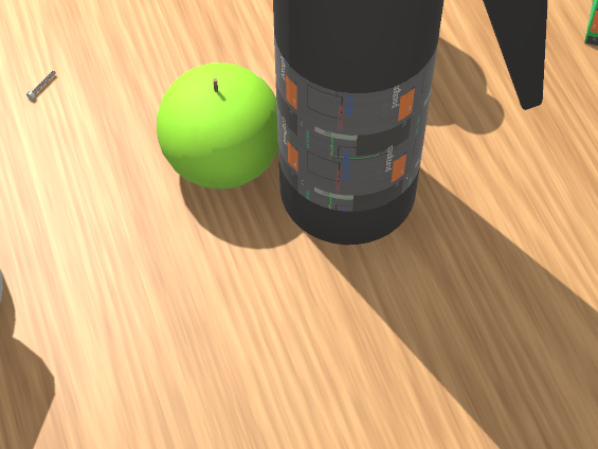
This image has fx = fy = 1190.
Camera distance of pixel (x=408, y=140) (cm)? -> 67.1 cm
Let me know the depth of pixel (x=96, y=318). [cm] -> 72.3 cm
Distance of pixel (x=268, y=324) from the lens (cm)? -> 72.0 cm
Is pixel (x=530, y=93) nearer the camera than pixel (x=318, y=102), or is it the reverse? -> pixel (x=530, y=93)
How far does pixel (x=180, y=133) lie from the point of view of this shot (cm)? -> 71.9 cm
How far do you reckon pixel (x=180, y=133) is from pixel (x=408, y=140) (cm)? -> 14.1 cm
